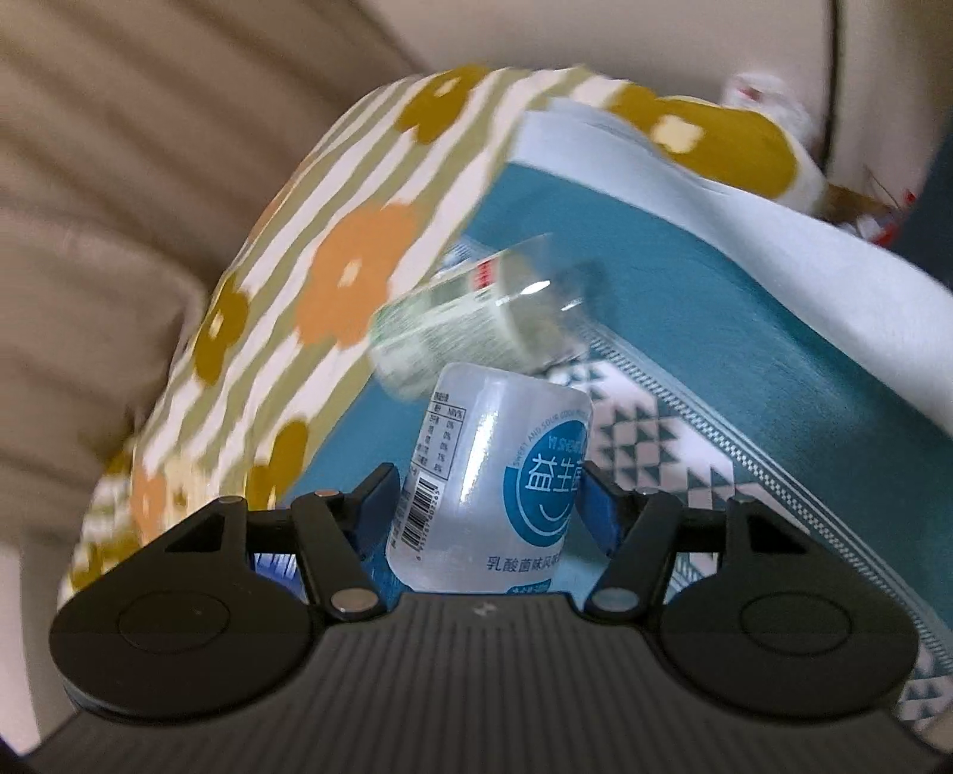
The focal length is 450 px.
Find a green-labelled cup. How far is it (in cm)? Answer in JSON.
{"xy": [465, 321], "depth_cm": 20.9}
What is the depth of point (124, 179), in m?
0.81
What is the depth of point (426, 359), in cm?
22.1
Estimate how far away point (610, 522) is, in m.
0.10
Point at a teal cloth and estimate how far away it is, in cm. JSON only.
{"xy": [684, 310], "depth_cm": 21.2}
